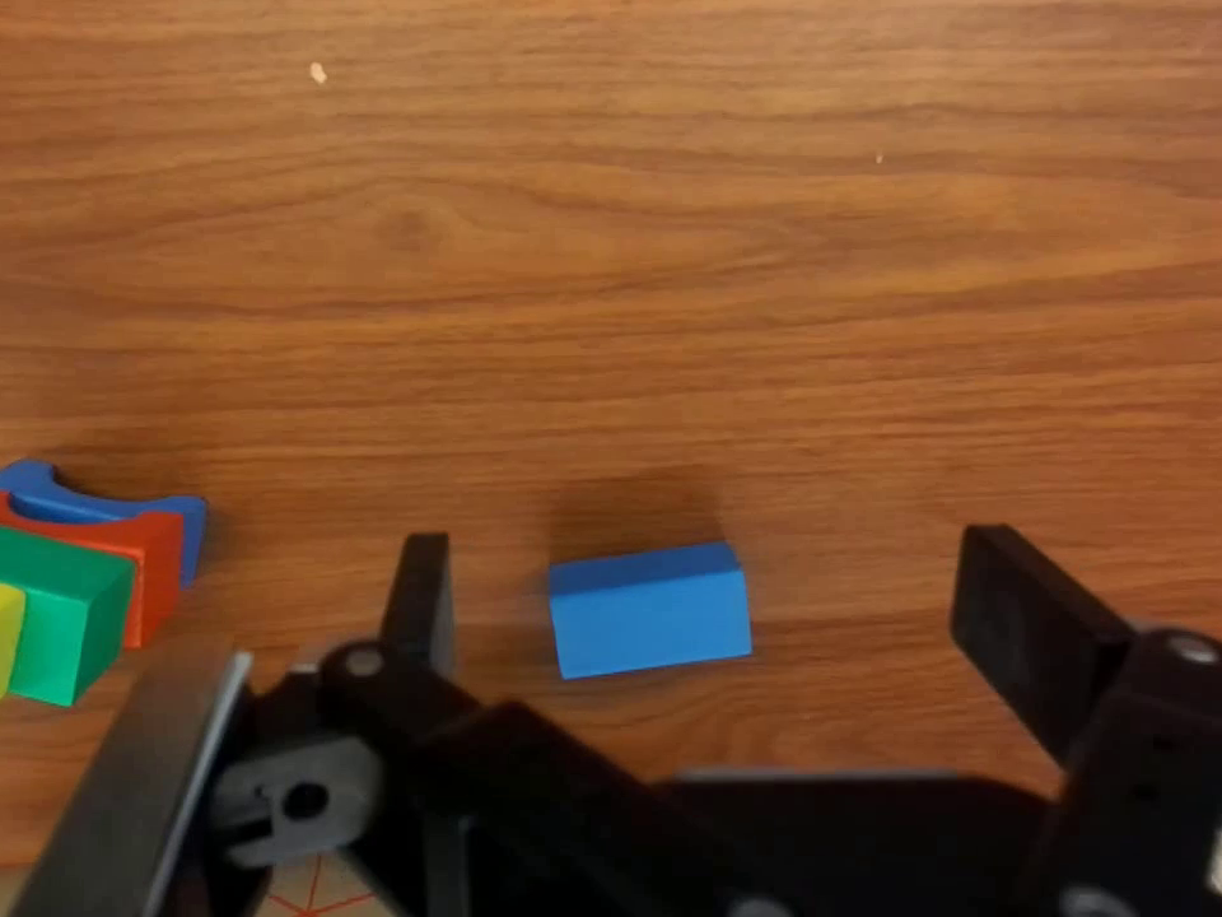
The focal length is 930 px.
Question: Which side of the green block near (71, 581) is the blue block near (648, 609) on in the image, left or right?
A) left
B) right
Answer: B

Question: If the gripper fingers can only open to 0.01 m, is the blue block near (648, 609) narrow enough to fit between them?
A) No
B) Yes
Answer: A

